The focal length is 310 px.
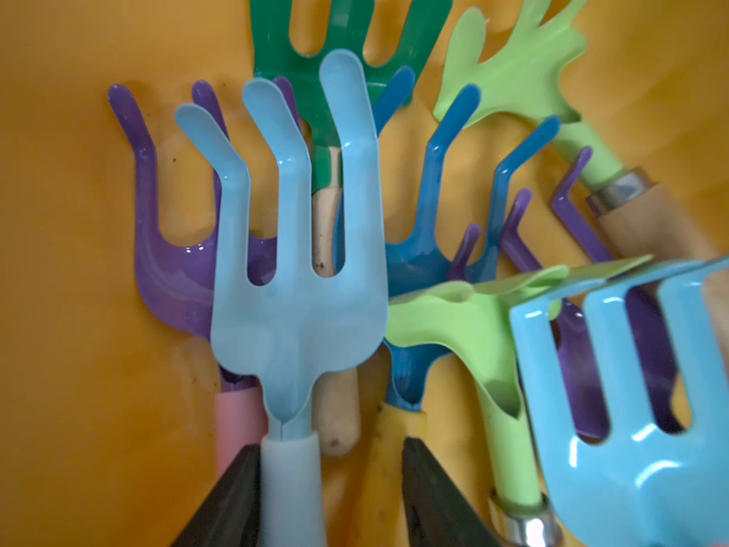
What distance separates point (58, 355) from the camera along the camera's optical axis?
7.7cm

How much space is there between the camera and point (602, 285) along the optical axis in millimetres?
109

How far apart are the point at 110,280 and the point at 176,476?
0.067m

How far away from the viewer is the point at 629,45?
0.134 meters

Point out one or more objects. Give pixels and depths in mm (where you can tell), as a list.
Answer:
- storage box (20,284): 73 mm
- hand rakes (295,308)

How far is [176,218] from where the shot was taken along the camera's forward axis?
0.118 metres

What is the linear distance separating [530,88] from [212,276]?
0.483 feet

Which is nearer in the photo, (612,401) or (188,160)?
(612,401)

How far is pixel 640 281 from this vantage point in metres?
0.110

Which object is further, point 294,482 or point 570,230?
point 570,230

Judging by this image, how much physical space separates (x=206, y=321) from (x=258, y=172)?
5.9cm

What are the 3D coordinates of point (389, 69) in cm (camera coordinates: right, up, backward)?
(0.9, 7.7, -12.7)

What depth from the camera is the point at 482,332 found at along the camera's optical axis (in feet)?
0.315

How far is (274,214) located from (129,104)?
0.207 ft

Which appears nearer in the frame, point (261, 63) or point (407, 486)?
point (407, 486)

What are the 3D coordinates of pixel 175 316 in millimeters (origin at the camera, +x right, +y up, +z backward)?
(-71, -15, -106)

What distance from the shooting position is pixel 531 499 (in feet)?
0.311

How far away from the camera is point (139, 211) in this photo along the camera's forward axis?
110mm
